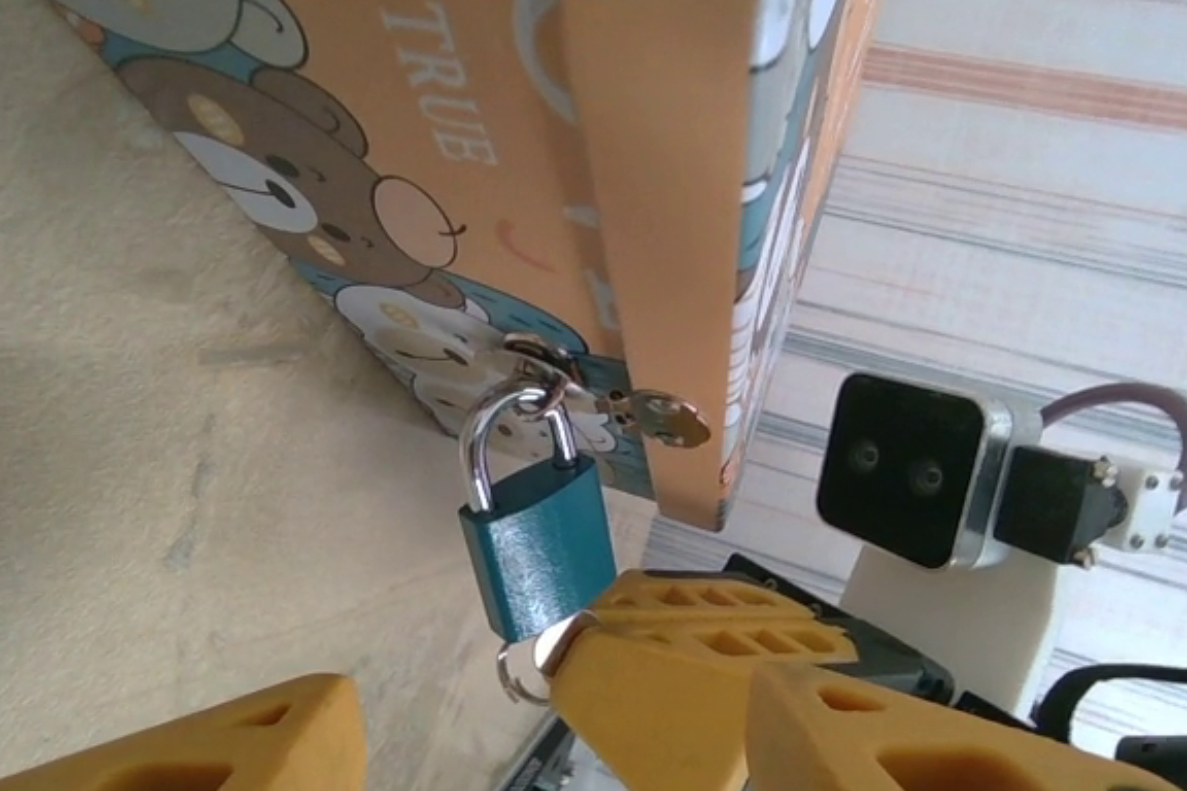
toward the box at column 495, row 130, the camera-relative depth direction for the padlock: closer
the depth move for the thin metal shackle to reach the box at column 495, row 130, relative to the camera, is closer
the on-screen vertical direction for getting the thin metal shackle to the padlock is down
